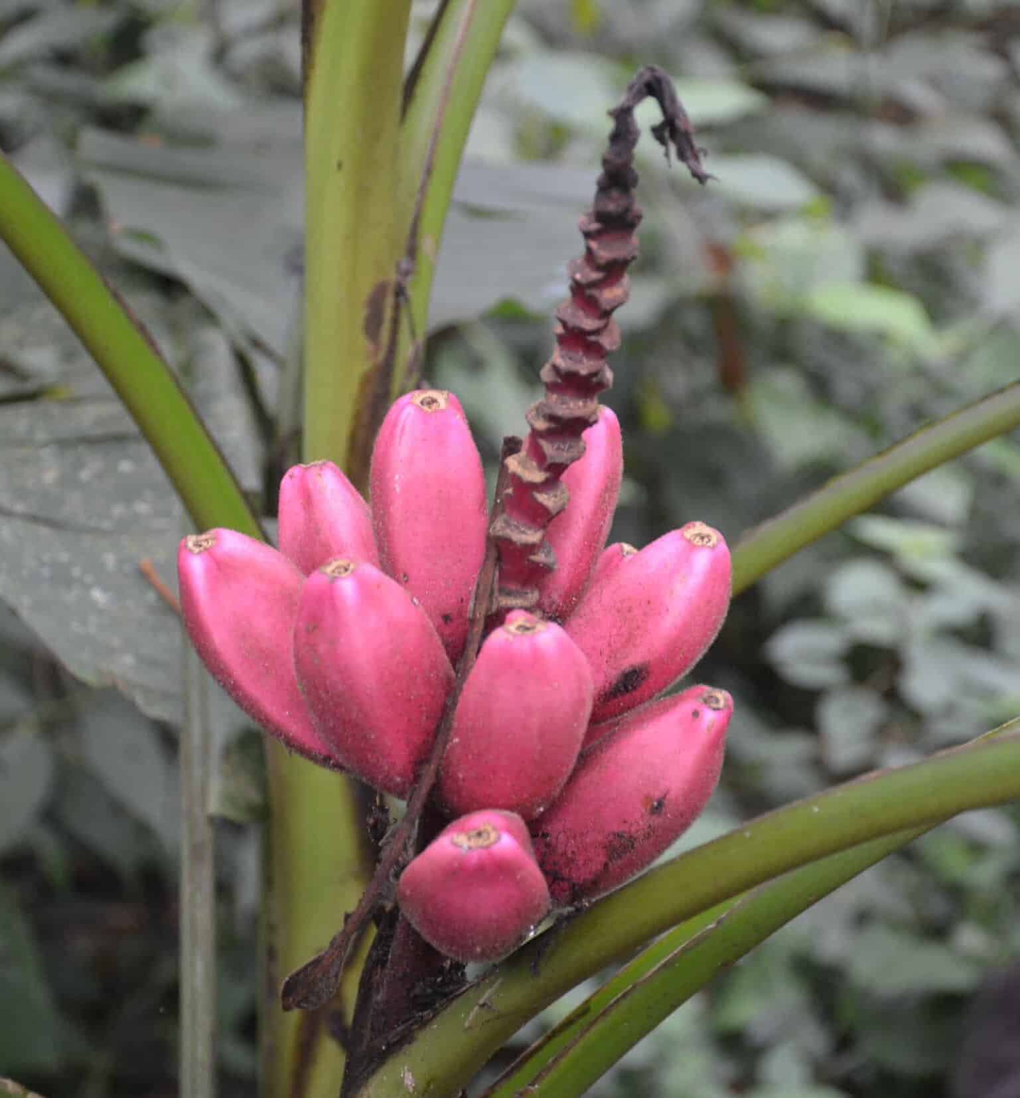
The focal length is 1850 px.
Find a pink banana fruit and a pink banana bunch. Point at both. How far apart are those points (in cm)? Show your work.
Pink banana fruit: at (432, 507), depth ≈ 46.4 cm
Pink banana bunch: at (525, 688), depth ≈ 42.5 cm
Gap in the image plane ≈ 4.8 cm
Depth gap = 46.4 - 42.5 = 3.9 cm
Straight-line distance = sqrt(gap in the image plane^2 + depth gap^2) = sqrt(4.8^2 + 3.9^2) = 6.2 cm
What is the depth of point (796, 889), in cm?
46.2
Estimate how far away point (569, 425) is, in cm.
41.4
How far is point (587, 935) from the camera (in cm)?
44.8
